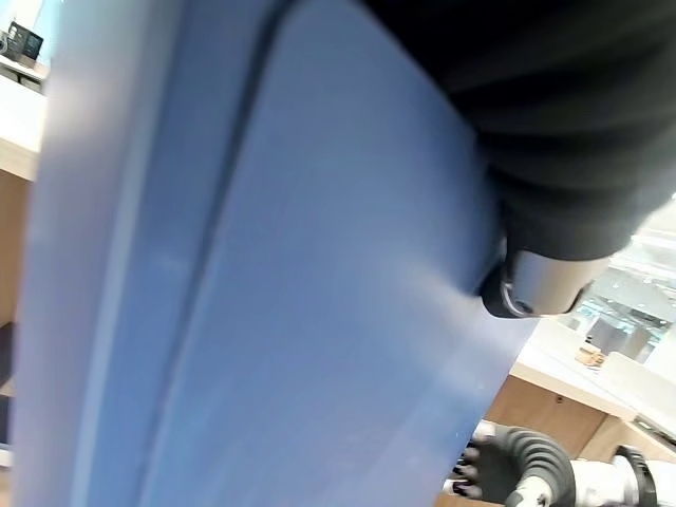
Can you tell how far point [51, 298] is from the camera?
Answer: 70mm.
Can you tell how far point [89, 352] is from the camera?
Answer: 62mm.
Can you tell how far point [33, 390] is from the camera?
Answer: 80mm.
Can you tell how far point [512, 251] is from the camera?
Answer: 84mm.
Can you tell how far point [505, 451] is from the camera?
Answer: 276mm.
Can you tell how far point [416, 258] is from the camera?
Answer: 81mm.
